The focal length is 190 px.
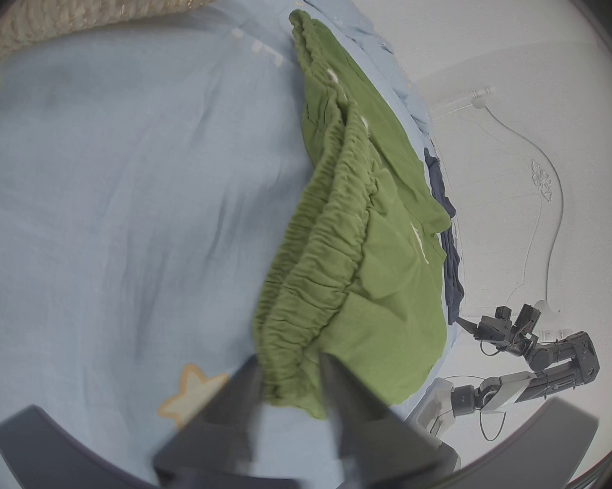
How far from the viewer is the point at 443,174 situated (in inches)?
36.81

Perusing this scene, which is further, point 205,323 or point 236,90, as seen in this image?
point 236,90

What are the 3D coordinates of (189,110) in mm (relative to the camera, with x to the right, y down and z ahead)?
(-59, -71, 76)

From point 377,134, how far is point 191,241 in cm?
20.9

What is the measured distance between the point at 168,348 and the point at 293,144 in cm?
13.9

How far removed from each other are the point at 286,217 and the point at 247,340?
0.230 feet

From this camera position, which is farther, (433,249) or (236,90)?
(433,249)

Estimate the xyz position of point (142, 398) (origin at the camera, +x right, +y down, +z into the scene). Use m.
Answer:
(-0.064, 0.060, 0.043)

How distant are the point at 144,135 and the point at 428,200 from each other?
1.020 ft

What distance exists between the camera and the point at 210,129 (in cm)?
8.4

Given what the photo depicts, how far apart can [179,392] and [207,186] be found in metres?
0.093

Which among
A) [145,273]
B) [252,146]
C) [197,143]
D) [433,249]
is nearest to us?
[145,273]

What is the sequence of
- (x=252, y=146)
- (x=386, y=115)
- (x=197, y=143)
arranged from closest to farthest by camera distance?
(x=197, y=143) → (x=252, y=146) → (x=386, y=115)

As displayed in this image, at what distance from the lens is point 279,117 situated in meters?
0.121

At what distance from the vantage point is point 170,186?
0.068 m

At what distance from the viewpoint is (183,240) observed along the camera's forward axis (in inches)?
2.76

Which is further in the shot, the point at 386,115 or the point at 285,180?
the point at 386,115

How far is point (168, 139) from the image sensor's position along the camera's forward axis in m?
0.069

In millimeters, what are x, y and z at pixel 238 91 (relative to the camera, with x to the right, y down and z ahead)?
(-42, -100, 99)

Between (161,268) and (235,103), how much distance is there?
0.104 meters

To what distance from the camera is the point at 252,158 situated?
10.0 cm

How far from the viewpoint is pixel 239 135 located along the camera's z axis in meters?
0.097

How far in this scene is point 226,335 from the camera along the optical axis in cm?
7.5
